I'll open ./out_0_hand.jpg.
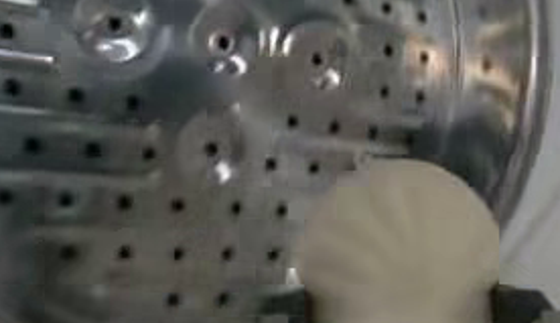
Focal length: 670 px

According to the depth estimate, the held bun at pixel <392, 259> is 8.9 inches from the camera.
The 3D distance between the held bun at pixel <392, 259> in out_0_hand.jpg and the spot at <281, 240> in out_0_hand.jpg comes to 5.2 inches.
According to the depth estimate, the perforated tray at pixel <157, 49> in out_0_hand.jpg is 12.6 inches from the camera.
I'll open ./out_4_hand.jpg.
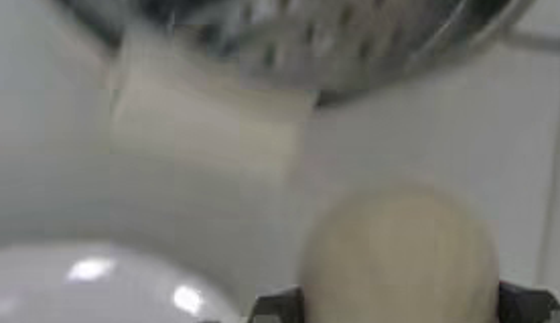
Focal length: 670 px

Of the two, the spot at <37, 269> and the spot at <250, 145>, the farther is the spot at <37, 269>.
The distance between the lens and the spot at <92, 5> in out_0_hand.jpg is 12.1 inches.
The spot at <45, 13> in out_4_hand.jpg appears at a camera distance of 18.2 inches.
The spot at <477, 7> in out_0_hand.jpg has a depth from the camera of 13.9 inches.
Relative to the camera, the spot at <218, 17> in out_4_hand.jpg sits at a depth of 13.7 inches.
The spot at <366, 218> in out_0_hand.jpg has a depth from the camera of 9.1 inches.
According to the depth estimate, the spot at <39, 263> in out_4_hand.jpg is 17.1 inches from the camera.
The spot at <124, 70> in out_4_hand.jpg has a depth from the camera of 11.3 inches.
